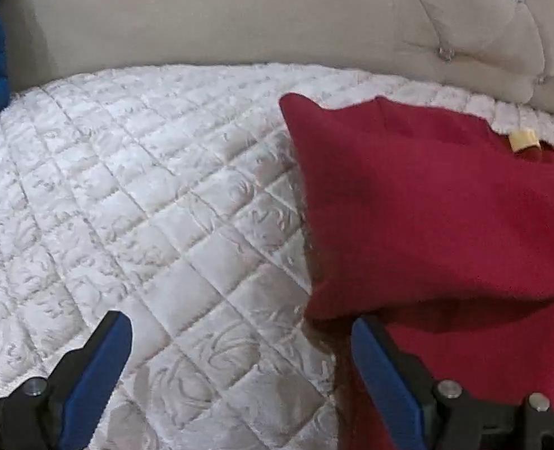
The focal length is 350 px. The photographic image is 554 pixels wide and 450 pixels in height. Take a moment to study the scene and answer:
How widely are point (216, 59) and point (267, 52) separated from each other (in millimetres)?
57

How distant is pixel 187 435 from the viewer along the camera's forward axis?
0.119 metres

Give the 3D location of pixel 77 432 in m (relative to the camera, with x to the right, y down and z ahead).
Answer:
(-0.045, 0.050, 0.060)

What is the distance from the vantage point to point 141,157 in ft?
0.742

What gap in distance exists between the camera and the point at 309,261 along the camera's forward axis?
180 mm

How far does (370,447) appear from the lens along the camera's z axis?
11.4 centimetres

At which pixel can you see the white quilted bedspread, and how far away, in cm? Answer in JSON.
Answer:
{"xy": [56, 207], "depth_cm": 19.2}

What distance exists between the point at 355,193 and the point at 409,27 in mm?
272

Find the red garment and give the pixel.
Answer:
[477, 235]

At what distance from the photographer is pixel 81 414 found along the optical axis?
6.4 centimetres

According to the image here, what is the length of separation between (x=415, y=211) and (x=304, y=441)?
10.9cm

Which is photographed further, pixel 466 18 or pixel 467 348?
pixel 466 18

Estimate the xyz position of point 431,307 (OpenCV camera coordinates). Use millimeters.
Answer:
(76, 40, 152)

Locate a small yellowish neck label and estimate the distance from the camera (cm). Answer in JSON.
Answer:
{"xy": [524, 139], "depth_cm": 24.9}

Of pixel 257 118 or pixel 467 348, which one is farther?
pixel 257 118

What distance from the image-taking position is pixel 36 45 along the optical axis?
32.1 centimetres

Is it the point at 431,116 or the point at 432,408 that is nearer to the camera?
the point at 432,408

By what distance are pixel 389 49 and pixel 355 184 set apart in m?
0.258

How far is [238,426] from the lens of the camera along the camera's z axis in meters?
0.124

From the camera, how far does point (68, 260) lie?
0.168 metres
